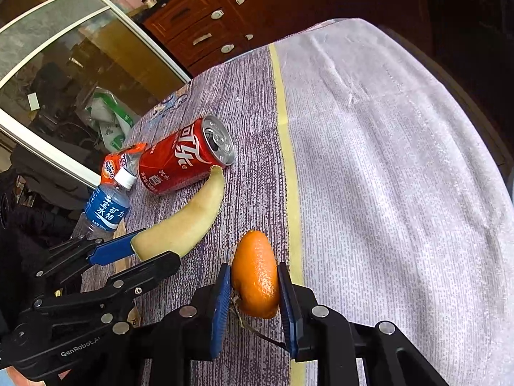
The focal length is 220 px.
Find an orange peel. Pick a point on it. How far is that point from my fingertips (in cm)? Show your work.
Where the fingertips would meet: pixel (255, 276), depth ≈ 12.9 cm
Orange peel: pixel (255, 274), depth ≈ 10.8 cm
Ahead = object depth − fingertip depth = 10.8 − 12.9 = -2.1 cm
Right of the fingertips ≈ 0.0 cm
Down from the fingertips ≈ -0.7 cm
Distance = √(ahead² + right² + down²) = √((-2.1)² + 0.0² + (-0.7)²) = 2.2 cm
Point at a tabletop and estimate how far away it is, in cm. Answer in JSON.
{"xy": [383, 184], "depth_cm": 13.7}
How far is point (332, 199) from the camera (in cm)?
15.5
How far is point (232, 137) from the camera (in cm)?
23.4
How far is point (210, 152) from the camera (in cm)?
18.5
